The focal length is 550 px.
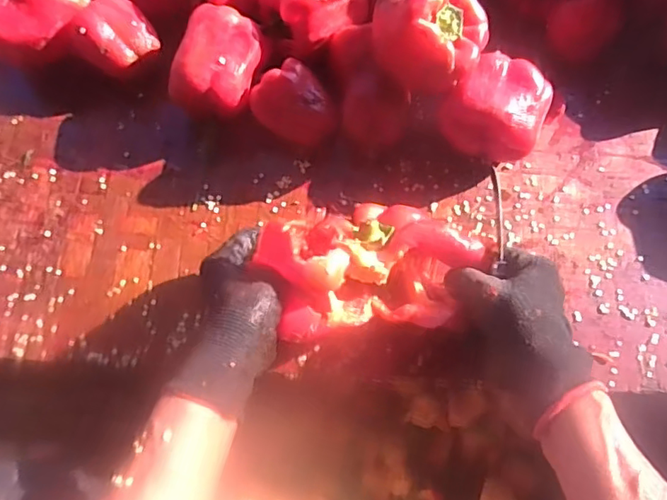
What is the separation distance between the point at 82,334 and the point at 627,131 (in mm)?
514

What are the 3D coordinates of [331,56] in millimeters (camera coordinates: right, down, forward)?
(-1, -178, 502)

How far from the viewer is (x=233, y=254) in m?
0.418

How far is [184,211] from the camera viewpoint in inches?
19.65

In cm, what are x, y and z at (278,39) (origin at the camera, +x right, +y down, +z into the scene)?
(-4.8, -19.0, 49.8)

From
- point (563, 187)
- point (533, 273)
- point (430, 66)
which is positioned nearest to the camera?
point (533, 273)

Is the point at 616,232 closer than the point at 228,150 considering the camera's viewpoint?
Yes

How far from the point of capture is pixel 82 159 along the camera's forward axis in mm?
526

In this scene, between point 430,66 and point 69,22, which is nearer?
point 430,66

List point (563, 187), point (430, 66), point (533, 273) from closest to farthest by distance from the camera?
point (533, 273) → point (430, 66) → point (563, 187)

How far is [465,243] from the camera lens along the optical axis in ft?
1.344

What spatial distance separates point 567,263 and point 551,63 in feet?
0.647

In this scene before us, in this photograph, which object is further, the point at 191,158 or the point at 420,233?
the point at 191,158

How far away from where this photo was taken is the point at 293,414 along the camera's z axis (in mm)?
619

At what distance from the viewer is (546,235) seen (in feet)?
1.510

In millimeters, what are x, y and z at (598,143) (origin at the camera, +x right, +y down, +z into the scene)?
(247, -100, 487)

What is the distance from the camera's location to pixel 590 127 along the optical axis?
49.3cm

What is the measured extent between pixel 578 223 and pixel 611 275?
5.2 cm

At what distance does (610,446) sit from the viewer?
0.994 feet

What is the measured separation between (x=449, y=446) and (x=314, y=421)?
15.1 centimetres

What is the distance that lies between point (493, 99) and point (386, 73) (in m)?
0.090

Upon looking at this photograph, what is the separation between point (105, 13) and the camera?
0.510m

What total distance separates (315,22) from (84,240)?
275 mm
